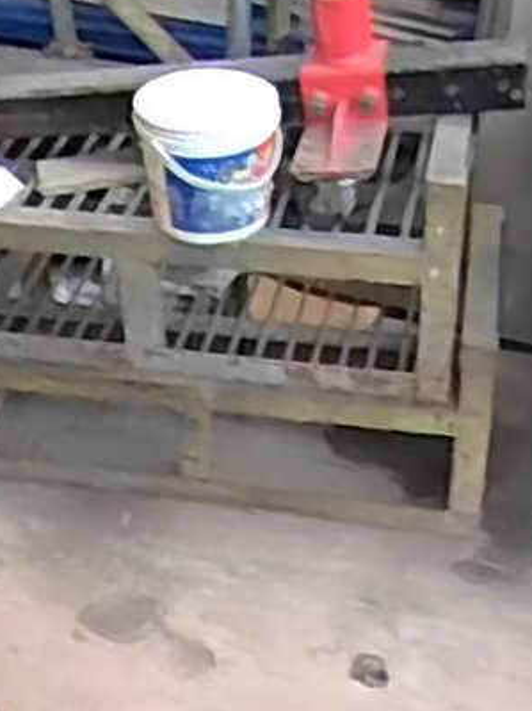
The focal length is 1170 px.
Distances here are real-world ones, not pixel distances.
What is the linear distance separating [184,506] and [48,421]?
293mm

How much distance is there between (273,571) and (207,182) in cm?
64.1

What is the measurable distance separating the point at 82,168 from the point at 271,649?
78.7 centimetres

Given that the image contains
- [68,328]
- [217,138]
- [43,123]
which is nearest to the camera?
[217,138]

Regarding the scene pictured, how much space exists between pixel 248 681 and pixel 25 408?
0.65 meters

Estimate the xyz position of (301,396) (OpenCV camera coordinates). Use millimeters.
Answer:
(53, 63, 1797)

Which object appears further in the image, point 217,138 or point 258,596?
point 258,596

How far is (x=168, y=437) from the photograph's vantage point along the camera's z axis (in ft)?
6.81

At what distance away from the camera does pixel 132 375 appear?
6.073 feet

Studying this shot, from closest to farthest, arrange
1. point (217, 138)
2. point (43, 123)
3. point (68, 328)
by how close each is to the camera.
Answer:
point (217, 138) → point (43, 123) → point (68, 328)

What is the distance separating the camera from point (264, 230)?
65.88 inches

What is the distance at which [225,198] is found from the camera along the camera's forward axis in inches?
63.62

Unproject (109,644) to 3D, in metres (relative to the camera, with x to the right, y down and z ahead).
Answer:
(-0.238, 0.438, 1.763)

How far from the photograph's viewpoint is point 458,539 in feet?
6.18

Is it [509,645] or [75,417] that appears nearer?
[509,645]

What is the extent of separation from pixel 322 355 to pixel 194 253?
0.34 meters

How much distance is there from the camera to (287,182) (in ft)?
5.46

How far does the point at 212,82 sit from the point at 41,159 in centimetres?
35.4

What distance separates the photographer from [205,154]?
158.0cm

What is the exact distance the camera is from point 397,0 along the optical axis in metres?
2.33

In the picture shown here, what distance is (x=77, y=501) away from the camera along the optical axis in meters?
1.97

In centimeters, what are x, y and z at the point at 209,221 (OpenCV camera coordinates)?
(-8.0, -18.5, 163.2)
